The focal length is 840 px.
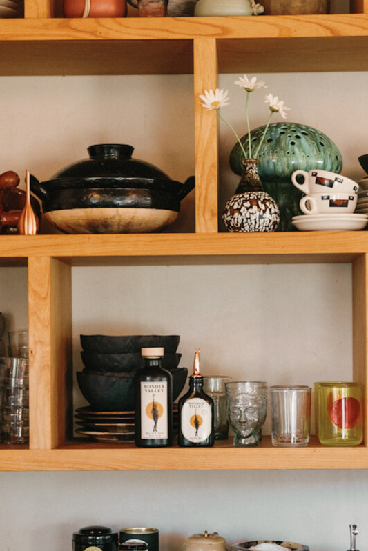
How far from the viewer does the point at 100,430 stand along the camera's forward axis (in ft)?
5.71

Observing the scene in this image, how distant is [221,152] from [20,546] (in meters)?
1.02

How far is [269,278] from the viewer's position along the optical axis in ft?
6.31

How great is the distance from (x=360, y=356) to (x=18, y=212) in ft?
2.54

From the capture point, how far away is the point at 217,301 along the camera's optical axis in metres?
1.93

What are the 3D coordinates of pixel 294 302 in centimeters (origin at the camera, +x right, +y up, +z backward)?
(25, -6, -191)

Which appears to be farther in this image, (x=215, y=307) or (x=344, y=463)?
(x=215, y=307)

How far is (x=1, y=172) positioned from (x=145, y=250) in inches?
20.1

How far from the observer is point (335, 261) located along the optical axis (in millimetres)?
1875

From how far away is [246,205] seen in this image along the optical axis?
5.47ft

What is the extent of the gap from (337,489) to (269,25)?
3.32 feet

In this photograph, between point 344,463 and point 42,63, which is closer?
point 344,463

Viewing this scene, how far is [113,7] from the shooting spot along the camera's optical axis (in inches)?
69.0

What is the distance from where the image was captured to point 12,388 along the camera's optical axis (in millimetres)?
1735

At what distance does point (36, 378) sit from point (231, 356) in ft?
1.55

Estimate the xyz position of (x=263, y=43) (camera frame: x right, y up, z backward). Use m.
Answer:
(0.16, 0.47, -1.73)

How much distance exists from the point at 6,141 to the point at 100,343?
561 mm

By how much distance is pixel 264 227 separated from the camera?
5.46 feet

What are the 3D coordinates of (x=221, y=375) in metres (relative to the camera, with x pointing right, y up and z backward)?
(0.09, -0.23, -1.90)

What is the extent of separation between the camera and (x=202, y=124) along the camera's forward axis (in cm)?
168

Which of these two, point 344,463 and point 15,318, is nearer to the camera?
point 344,463
